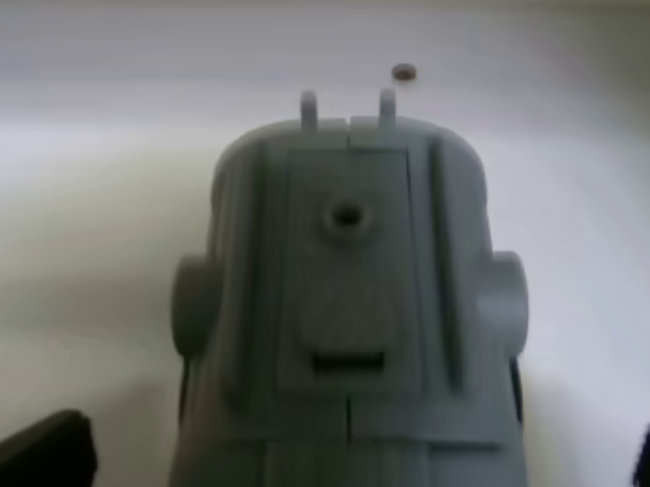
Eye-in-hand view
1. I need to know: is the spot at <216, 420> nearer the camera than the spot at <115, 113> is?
yes
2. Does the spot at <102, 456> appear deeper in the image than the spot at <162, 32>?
no
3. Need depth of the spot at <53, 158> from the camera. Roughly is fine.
18 centimeters
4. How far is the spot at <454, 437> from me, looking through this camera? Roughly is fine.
6 centimeters
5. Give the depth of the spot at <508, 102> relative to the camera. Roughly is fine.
19 centimeters
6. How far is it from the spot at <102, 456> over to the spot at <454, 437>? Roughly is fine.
9 centimeters
